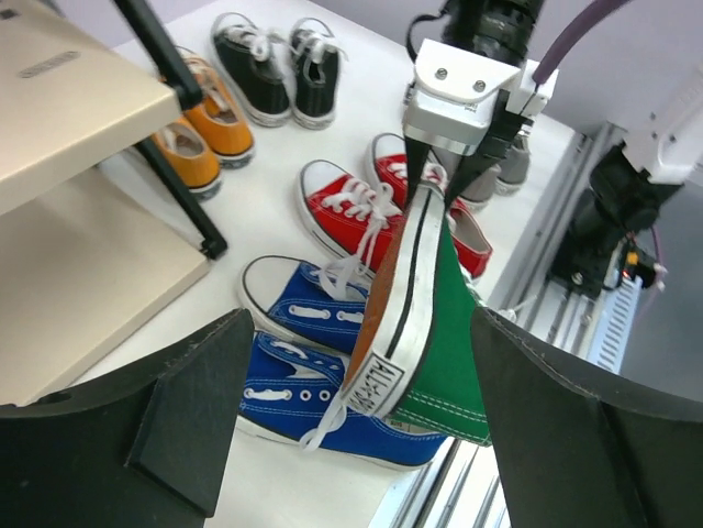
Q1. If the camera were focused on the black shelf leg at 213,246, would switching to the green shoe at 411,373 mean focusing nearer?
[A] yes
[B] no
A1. A

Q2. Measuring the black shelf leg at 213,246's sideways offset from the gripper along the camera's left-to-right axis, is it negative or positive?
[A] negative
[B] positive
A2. A

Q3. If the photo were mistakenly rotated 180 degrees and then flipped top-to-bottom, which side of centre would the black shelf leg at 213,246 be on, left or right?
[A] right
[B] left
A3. A

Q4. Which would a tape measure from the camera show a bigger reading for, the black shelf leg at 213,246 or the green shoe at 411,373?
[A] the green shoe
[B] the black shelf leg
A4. B

